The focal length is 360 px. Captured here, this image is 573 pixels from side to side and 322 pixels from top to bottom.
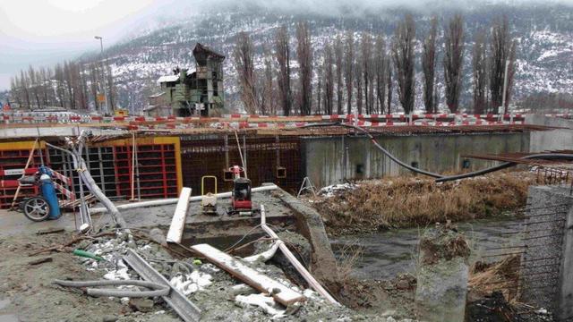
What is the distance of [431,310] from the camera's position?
13.4ft

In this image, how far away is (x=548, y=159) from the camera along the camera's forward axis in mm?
5340

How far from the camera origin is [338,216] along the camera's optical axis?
506 inches

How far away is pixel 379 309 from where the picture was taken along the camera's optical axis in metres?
6.04

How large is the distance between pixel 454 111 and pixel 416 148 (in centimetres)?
2092

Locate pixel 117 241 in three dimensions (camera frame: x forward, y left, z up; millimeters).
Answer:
(5297, 2504, -1202)

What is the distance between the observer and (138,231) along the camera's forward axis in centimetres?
599

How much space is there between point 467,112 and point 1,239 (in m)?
42.4

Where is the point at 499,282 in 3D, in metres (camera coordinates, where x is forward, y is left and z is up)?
(5.84, -3.48, -1.99)

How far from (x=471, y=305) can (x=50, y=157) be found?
11441 millimetres

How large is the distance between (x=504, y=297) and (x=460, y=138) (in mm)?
11632

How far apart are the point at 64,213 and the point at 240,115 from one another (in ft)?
46.2

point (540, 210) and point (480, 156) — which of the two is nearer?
point (540, 210)

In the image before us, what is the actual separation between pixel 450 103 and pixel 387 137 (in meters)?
21.9

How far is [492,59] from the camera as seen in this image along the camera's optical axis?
32000mm

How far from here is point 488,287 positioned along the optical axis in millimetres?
6188

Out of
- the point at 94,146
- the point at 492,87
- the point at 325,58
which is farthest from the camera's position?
the point at 325,58

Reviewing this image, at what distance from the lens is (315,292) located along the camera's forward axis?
4.00 meters

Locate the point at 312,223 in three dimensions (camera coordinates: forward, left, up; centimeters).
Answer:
(650, -46, -113)

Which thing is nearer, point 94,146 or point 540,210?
point 540,210

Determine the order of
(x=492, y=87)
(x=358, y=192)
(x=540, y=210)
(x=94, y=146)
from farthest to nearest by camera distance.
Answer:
(x=492, y=87)
(x=358, y=192)
(x=94, y=146)
(x=540, y=210)

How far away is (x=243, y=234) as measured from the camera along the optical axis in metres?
6.12

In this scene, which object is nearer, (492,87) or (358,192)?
(358,192)
